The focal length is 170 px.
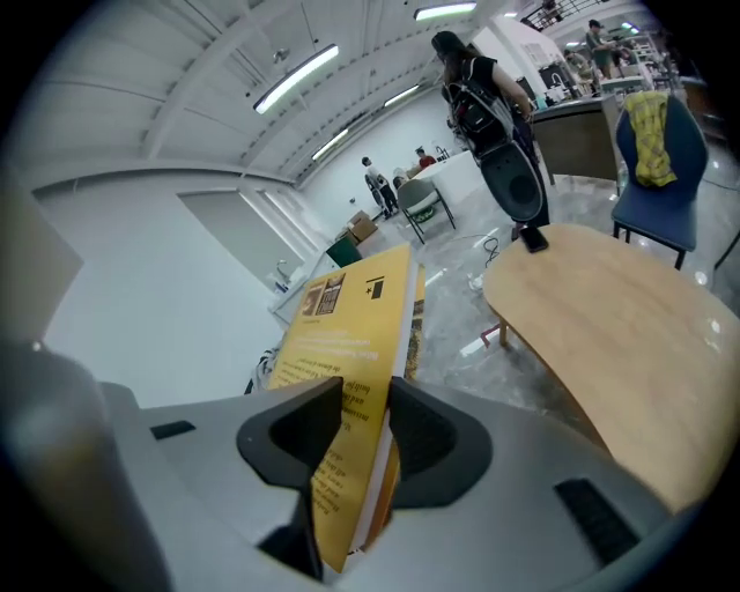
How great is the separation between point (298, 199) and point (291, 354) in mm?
5158

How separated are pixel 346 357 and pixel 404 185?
6.269 feet

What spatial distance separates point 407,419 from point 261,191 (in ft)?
13.671

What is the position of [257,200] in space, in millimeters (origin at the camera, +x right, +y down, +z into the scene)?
(-1934, -1606, 2473)

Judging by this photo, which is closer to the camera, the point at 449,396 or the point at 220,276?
the point at 449,396

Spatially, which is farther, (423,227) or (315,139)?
(315,139)

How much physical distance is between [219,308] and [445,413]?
1.458 meters

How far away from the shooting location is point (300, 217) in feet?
11.592

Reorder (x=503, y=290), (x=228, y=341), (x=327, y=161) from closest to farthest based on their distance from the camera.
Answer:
(x=503, y=290)
(x=228, y=341)
(x=327, y=161)

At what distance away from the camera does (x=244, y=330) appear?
1098mm

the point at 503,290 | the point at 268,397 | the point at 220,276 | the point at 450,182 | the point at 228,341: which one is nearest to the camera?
the point at 268,397

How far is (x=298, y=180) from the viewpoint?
14.278 feet

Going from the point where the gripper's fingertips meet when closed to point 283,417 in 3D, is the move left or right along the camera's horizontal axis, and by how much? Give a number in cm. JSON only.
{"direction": "left", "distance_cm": 2.8}

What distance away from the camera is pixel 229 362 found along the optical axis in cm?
86.7

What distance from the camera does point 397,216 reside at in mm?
3941

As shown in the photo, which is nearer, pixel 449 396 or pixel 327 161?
pixel 449 396

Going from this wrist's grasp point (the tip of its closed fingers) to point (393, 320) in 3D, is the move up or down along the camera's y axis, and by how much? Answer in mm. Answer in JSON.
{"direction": "up", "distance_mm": 35}

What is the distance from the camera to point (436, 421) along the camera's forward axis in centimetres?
6.1

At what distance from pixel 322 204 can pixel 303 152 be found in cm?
157.1

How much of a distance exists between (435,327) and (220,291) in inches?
63.95

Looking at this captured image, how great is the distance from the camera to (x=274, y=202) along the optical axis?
307.6 cm

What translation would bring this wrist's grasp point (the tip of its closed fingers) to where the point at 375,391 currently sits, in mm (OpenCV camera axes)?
(10, 7, -7)

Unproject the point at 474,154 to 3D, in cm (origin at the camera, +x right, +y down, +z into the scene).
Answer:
(60.7, -81.7, 76.6)

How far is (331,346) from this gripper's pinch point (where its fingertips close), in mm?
35

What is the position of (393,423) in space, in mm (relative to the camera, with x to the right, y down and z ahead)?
(14, 79, 92)

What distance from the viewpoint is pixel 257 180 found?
280.6cm

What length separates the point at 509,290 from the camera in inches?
18.92
